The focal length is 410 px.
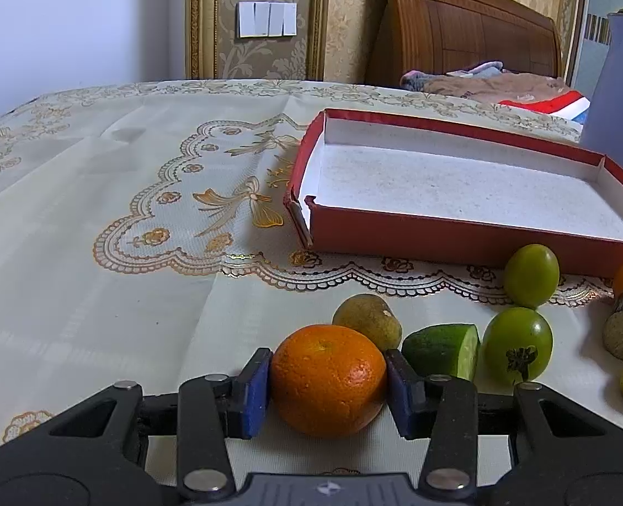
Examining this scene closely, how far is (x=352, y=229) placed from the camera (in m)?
0.221

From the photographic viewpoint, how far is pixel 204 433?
0.074 metres

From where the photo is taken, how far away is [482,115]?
22.13 inches

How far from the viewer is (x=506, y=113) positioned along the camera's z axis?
1.969 feet

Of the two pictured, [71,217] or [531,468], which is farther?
[71,217]

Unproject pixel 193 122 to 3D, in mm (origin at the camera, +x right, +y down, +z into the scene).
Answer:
(-132, -146, 433)

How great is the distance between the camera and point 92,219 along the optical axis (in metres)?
0.260

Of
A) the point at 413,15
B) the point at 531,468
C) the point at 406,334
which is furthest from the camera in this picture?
the point at 413,15

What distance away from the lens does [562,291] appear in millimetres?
221

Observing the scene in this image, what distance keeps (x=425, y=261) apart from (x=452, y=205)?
0.084 metres

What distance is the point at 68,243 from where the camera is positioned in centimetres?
23.6

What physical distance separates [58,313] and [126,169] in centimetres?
17.9

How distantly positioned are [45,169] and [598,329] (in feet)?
1.390

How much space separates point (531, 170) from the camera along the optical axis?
374mm

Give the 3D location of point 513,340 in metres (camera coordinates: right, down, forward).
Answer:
(0.084, 0.036, 0.155)

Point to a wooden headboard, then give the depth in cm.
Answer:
(459, 31), 132.5 cm

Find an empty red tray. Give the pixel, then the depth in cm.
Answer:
(470, 180), 34.2 cm

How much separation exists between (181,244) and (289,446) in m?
0.147

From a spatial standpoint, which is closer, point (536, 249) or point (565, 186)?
point (536, 249)
